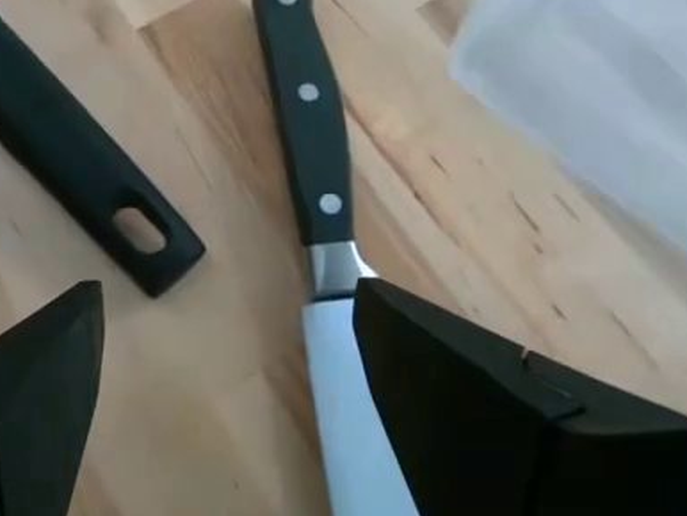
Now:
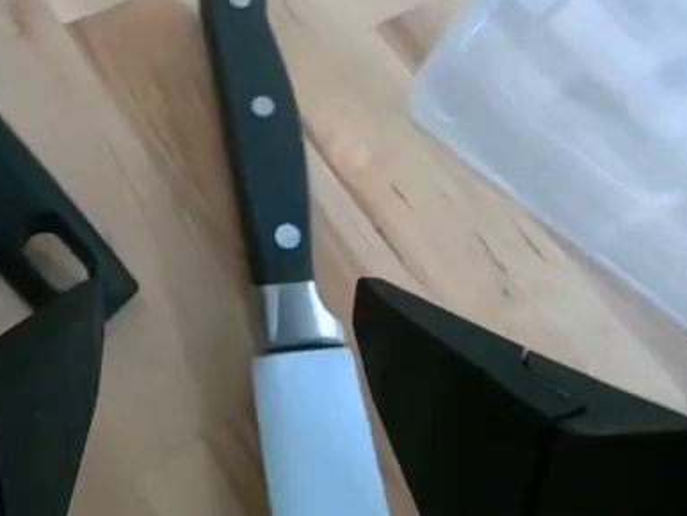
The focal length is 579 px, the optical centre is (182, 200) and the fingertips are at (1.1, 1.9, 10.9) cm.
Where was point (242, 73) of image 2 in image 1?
[290, 64]
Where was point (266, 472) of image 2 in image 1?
[316, 408]
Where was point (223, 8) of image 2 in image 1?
[272, 6]
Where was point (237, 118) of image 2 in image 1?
[286, 104]
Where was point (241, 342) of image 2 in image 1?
[295, 291]
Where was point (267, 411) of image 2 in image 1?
[316, 353]
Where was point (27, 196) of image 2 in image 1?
[113, 178]
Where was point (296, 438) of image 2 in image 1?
[340, 372]
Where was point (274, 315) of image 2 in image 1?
[321, 270]
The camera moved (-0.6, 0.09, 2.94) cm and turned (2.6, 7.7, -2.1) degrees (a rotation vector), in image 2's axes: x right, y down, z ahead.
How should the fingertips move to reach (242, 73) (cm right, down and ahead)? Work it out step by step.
In image 1: (290, 64)
Lens distortion: small
With the camera's turn undone = (290, 64) rotated by (-2.6, -7.7, 2.1) degrees = (215, 96)
Parallax in x = 215 - 242 = -27 px
Pixels from centre = 215 - 182 = 33 px
Depth = (focal length * move right - pixels from centre * move ahead) / parallax = (579 * (-0.6) - 33 * 2.94) / (-27) = (-347.4 - 97.02) / (-27) = -444.42 / (-27) = 16.5 cm
Right of the camera = (x - centre x) * depth / focal length = (242 - 182) * 16.5 / 579 = 1.7 cm
Down from the camera = (y - centre y) * depth / focal length = (73 - 200) * 16.5 / 579 = -3.6 cm
Offset = (right, down, depth) - fingertips = (1.7, -3.6, 16.5) - (1.1, 1.9, 10.9) = (0.6, -5.5, 5.6) cm
Is that point where the fingertips would close? no
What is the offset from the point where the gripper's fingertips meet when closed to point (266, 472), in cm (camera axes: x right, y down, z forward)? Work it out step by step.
In image 1: (316, 408)
Lens distortion: small
With the camera's turn undone = (316, 408) rotated by (-2.6, -7.7, 2.1) degrees = (230, 437)
Parallax in x = 230 - 266 = -36 px
Pixels from centre = 230 - 182 = 48 px
Depth = (focal length * move right - pixels from centre * move ahead) / parallax = (579 * (-0.6) - 48 * 2.94) / (-36) = (-347.4 - 141.12) / (-36) = -488.52 / (-36) = 13.6 cm
Right of the camera = (x - centre x) * depth / focal length = (266 - 182) * 13.6 / 579 = 2.0 cm
Down from the camera = (y - centre y) * depth / focal length = (472 - 200) * 13.6 / 579 = 6.4 cm
Offset = (right, down, depth) - fingertips = (2.0, 6.4, 13.6) - (1.1, 1.9, 10.9) = (0.9, 4.5, 2.7) cm
Is that point where the fingertips would close? no
